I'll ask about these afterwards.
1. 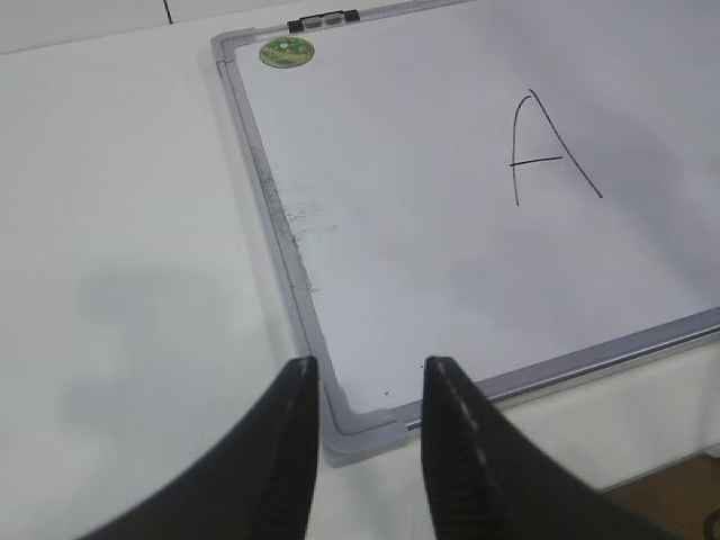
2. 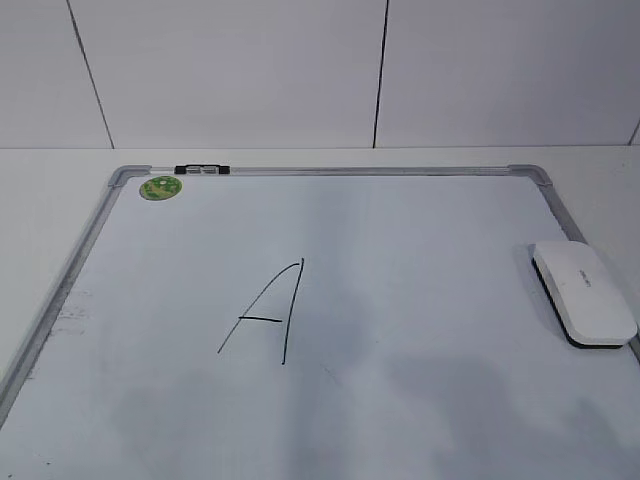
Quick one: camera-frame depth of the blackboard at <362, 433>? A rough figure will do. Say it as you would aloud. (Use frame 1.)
twelve inches
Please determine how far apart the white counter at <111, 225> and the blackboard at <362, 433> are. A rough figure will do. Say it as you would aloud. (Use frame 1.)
ten inches
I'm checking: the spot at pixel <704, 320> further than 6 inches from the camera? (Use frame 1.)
yes
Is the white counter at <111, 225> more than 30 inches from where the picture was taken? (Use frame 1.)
no
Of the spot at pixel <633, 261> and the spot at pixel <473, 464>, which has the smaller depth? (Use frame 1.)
the spot at pixel <473, 464>
